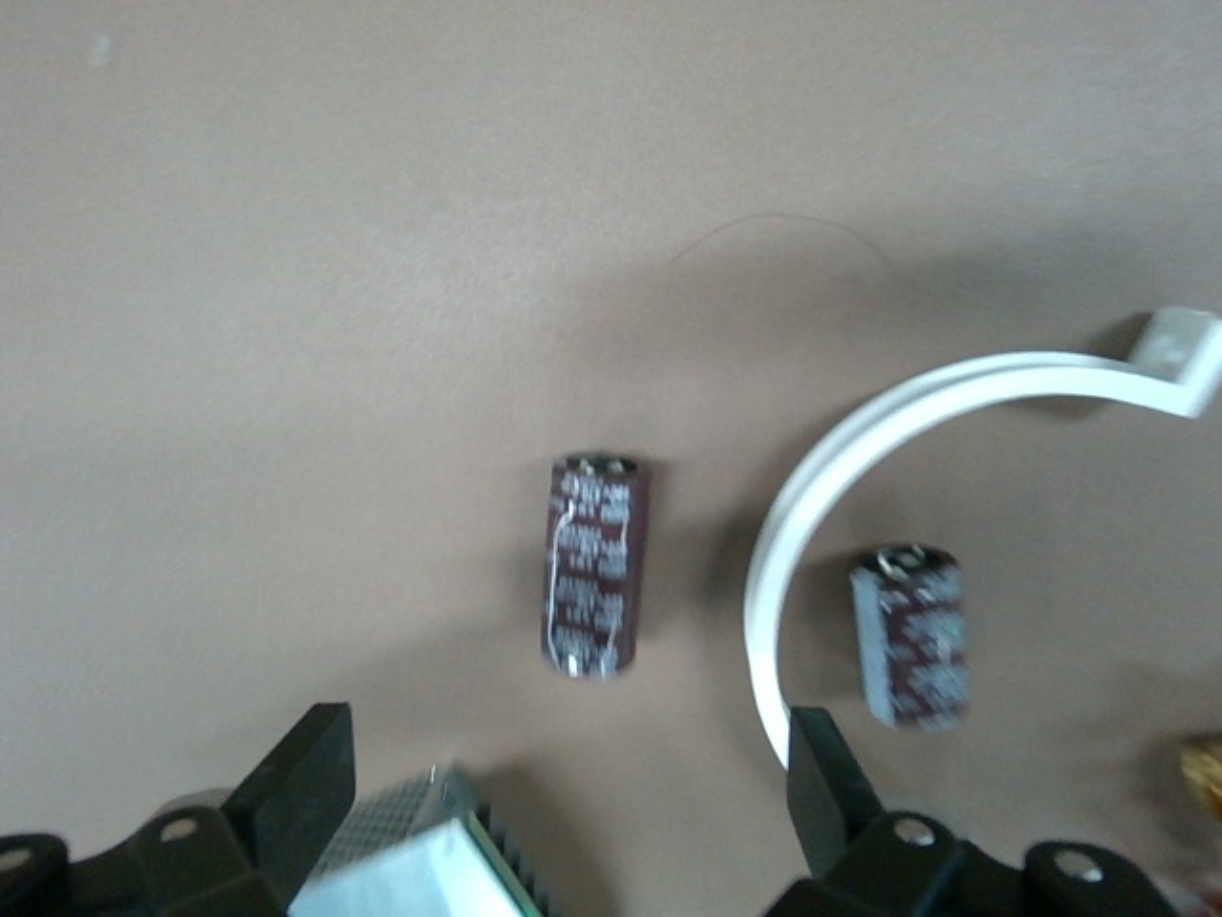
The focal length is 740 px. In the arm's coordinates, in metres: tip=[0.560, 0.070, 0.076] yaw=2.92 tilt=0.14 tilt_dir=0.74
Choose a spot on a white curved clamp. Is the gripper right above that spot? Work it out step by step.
White curved clamp: at (802, 518)
Where the gripper would land: (595, 644)
Error right in the image ≈ 0.058 m
Error up in the image ≈ 0.037 m
Image right, in the arm's axes = (cos(yaw), sin(yaw)) = (cos(2.92), sin(2.92)) = (-0.976, 0.220)
Image up, in the arm's axes = (-sin(yaw), cos(yaw)) = (-0.220, -0.976)
Move = error right × image right + error up × image up = 0.058 × (-0.976, 0.220) + 0.037 × (-0.220, -0.976) = (-0.065, -0.023) m
New position = tip + move = (0.560, 0.070) + (-0.065, -0.023) = (0.495, 0.047) m
Length of the move = √((-0.065)² + (-0.023)²) = 0.069 m
Lined up (within 0.02 m)? 0.069 ≥ 0.02, so no
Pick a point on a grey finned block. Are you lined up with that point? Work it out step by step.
Grey finned block: at (411, 862)
Where the gripper would land: (595, 644)
Error right in the image ≈ -0.057 m
Error up in the image ≈ -0.069 m
Image right, in the arm's axes = (cos(yaw), sin(yaw)) = (cos(2.92), sin(2.92)) = (-0.976, 0.220)
Image up, in the arm's axes = (-sin(yaw), cos(yaw)) = (-0.220, -0.976)
Move = error right × image right + error up × image up = -0.057 × (-0.976, 0.220) + (-0.069) × (-0.220, -0.976) = (0.071, 0.055) m
New position = tip + move = (0.560, 0.070) + (0.071, 0.055) = (0.631, 0.125) m
Length of the move = √(0.071² + 0.055²) = 0.090 m
Lined up (within 0.02 m)? 0.090 ≥ 0.02, so no
